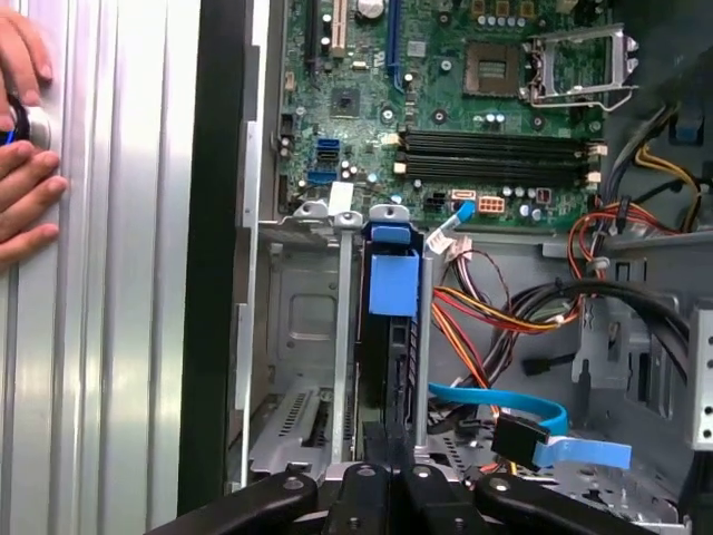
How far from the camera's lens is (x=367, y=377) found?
19.8 centimetres

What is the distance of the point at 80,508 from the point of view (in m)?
0.356

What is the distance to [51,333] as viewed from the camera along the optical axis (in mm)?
355

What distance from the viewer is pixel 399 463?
0.122 meters

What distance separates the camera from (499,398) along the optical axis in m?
0.229

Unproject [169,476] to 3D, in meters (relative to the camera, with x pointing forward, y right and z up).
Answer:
(0.357, -0.152, -0.166)

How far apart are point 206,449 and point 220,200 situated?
0.102 metres

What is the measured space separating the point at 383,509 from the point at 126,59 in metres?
0.395

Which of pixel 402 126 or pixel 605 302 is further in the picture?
pixel 402 126

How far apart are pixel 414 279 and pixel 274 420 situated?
13.3cm

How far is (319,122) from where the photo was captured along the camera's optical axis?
1.096ft

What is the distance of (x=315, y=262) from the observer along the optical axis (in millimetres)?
348

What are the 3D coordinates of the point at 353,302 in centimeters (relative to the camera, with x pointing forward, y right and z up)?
(19.9, -0.1, -1.3)

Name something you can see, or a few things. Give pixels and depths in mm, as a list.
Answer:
- disk (392,333): 198 mm
- metal drive cage (293,323): 349 mm

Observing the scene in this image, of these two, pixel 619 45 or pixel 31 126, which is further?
pixel 31 126

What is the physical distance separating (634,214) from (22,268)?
0.465 meters

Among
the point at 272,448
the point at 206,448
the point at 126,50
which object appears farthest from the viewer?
the point at 126,50

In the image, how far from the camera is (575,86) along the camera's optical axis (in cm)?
31.9
